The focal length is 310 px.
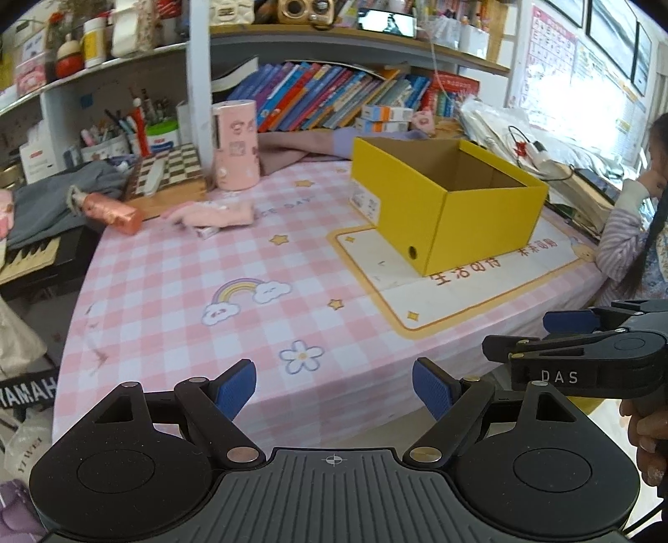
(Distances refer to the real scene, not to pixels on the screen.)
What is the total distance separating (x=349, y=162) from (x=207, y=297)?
487 millimetres

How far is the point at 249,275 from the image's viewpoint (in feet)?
1.165

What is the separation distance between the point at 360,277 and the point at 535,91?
1.558m

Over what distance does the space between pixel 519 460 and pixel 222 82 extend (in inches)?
29.71

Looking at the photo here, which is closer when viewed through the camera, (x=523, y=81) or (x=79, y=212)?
(x=79, y=212)

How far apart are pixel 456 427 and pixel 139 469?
0.246 feet

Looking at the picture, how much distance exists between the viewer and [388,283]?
0.359 meters

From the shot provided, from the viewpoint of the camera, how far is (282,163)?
0.607 m

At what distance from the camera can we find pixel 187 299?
31.7 cm

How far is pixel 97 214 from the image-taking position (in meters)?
0.373

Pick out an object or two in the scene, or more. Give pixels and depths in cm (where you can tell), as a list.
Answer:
- yellow box (479, 217): 34.1 cm
- copper-pink folded umbrella (108, 211): 37.3 cm
- checkerboard (167, 171): 49.0 cm
- pink cylinder tin (236, 146): 47.1 cm
- striped sleeve (621, 238)

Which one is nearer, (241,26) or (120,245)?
(120,245)

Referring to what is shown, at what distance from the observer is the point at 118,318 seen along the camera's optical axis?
0.935ft

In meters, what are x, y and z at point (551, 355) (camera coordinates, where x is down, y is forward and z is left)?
(0.035, 0.130, -0.111)

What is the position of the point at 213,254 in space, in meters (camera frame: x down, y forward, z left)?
(-0.044, 0.382, 0.158)

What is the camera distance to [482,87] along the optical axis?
84.1cm

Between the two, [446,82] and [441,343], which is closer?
[441,343]

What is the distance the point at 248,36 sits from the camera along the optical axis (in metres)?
0.507
